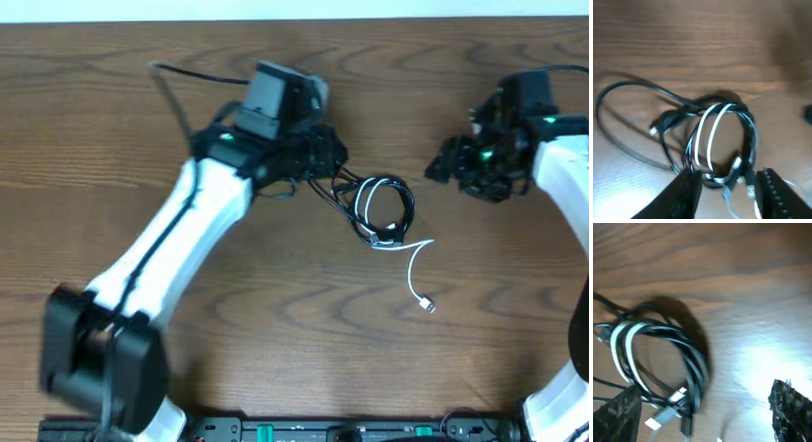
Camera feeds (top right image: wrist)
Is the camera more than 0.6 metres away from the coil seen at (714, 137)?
no
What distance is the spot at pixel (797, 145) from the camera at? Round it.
Maybe 33 centimetres.
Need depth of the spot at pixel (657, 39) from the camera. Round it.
Depth: 24 centimetres.
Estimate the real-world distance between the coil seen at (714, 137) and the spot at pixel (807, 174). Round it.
They're about 21 centimetres apart.
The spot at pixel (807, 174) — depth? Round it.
That's 34 centimetres.
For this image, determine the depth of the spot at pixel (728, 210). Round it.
About 28 centimetres.
